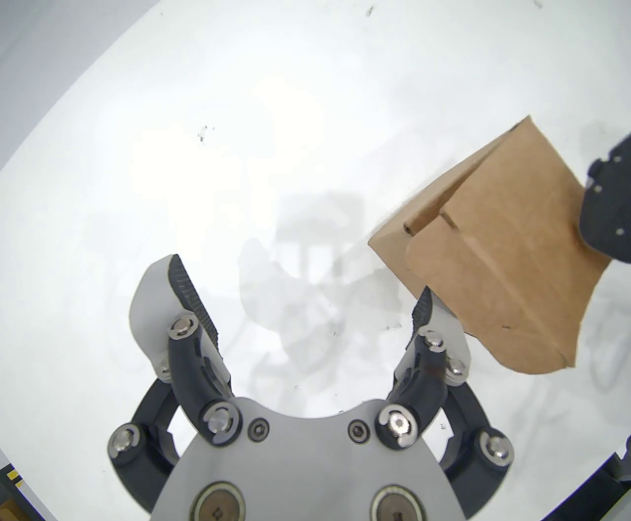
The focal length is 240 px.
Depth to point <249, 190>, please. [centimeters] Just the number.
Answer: 19.0
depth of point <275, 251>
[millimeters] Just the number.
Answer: 190
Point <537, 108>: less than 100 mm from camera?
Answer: no
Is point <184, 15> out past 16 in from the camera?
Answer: no
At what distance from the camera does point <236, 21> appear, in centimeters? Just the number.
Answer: 19.1
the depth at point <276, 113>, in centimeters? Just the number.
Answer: 18.9
